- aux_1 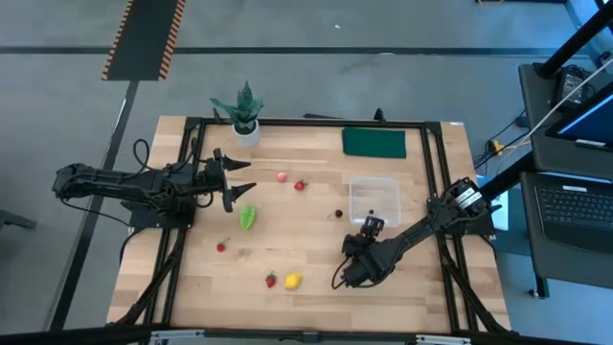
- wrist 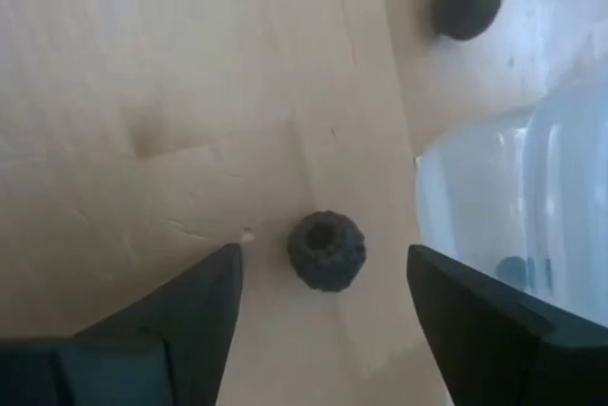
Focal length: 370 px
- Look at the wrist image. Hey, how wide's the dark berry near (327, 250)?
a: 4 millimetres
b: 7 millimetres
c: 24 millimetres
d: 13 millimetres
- c
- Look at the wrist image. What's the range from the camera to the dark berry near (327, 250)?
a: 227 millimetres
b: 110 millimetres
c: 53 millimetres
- b
